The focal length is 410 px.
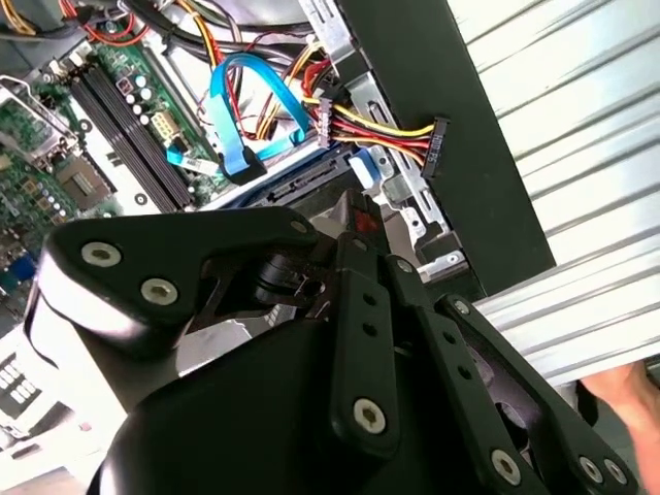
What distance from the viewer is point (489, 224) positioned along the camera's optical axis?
0.188 m

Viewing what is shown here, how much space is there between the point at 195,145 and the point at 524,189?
0.873ft

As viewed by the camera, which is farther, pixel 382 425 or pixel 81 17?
pixel 81 17

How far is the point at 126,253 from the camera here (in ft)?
0.247

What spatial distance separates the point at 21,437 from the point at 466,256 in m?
0.405

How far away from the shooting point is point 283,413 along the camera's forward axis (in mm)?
67

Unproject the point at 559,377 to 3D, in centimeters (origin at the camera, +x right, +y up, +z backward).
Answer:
(24.7, -14.2, -43.3)

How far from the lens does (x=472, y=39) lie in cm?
31.0

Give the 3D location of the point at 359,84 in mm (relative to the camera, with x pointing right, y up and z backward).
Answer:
(13, 69, -172)

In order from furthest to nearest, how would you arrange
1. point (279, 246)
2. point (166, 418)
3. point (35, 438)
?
point (35, 438), point (279, 246), point (166, 418)

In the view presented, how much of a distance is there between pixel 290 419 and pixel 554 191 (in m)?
0.362

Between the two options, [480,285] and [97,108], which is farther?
[97,108]

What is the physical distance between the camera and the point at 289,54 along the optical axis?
0.839ft

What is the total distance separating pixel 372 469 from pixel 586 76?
1.178 ft

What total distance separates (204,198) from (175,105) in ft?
0.264

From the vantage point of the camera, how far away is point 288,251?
10.9 cm

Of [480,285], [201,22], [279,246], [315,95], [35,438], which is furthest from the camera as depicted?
[35,438]

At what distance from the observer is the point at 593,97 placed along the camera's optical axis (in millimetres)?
320

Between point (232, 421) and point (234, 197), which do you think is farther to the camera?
point (234, 197)

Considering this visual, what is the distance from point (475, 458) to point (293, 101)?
0.669 feet

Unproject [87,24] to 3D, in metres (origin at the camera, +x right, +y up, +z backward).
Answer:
(-0.169, 0.155, -0.281)

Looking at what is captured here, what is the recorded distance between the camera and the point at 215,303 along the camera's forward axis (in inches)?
3.97

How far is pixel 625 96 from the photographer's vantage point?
318 mm
